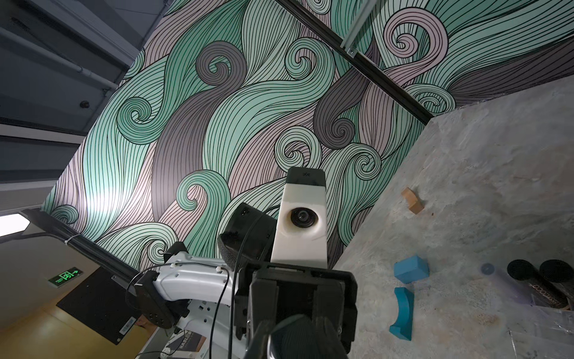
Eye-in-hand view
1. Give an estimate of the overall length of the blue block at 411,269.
0.061 meters
